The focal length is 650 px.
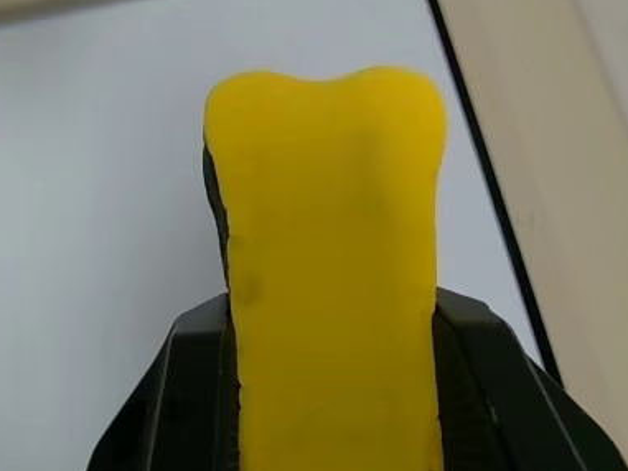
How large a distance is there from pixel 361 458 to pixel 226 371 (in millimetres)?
19

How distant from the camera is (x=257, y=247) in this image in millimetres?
85

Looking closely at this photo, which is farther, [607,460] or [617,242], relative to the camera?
[617,242]

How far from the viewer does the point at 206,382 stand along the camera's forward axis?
7.0 cm

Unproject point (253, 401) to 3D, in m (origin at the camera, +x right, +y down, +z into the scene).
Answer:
(-0.007, 0.020, 0.078)

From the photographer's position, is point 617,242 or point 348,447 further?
point 617,242

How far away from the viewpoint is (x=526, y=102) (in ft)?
0.847

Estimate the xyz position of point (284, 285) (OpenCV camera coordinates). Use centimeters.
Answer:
(-0.4, 0.6, 8.3)

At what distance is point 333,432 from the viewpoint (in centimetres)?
7.8

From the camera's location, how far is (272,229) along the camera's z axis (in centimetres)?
8.6

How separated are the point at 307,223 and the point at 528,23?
0.218m

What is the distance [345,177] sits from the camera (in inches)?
3.47

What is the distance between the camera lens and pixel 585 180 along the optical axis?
9.85 inches

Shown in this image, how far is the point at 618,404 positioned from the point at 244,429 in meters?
0.188

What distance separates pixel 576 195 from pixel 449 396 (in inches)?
7.52

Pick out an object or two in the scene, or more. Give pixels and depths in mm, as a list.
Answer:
- eraser (327, 308): 83 mm

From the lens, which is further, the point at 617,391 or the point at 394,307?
the point at 617,391

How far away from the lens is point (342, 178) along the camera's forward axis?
8.8cm
